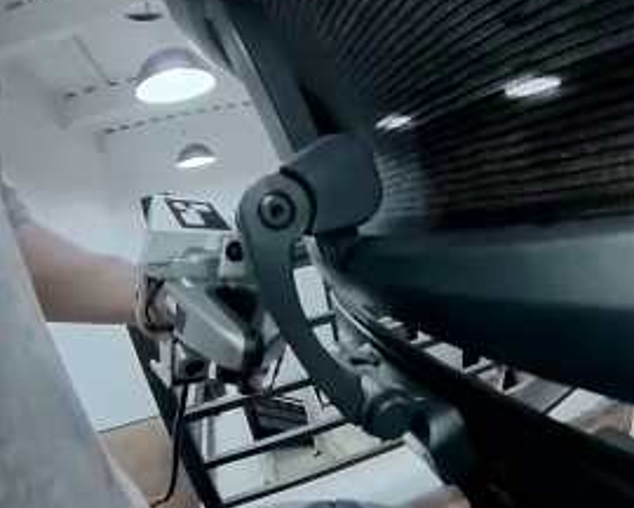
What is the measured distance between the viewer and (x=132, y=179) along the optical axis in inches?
215.60

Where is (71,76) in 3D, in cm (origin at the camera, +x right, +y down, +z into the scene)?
(-248.6, -191.4, 323.3)

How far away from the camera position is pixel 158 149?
18.182ft

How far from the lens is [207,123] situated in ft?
18.770

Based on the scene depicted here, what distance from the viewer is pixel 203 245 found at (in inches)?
11.83

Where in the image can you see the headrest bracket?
(294, 203)

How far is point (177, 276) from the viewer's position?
278 mm

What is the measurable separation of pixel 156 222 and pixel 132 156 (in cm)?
605.6

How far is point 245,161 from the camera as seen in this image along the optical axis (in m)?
5.962

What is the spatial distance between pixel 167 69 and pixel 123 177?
418.6cm

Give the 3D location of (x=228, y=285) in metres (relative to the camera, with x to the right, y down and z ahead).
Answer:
(-0.071, 0.024, 0.285)

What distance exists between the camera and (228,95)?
5.295m

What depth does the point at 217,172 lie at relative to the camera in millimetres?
5858

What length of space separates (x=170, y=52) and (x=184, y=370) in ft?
7.208
